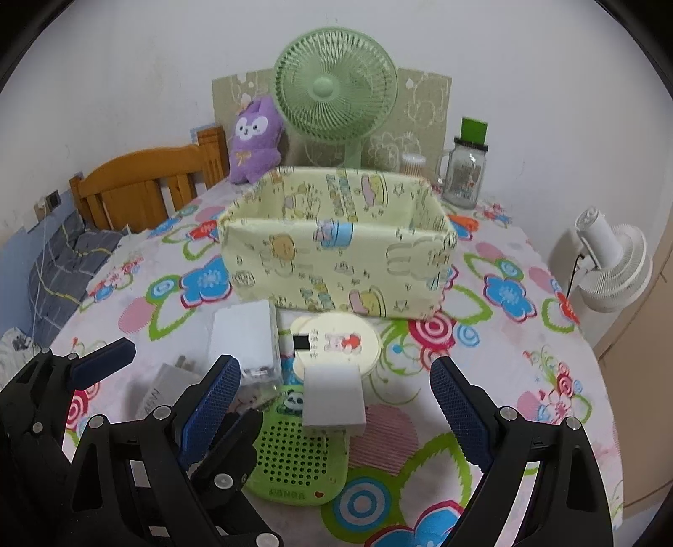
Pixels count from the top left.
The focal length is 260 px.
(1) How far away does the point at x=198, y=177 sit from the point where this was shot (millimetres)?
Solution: Roughly 655 millimetres.
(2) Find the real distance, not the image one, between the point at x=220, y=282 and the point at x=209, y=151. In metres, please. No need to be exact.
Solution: Roughly 0.49 metres.
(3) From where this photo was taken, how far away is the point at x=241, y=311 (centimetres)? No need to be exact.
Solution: Roughly 21 centimetres.
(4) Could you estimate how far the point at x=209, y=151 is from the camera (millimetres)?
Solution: Roughly 563 millimetres.
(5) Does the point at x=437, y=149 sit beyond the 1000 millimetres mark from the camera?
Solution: No.
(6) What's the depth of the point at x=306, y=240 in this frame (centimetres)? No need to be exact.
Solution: Roughly 19 centimetres.
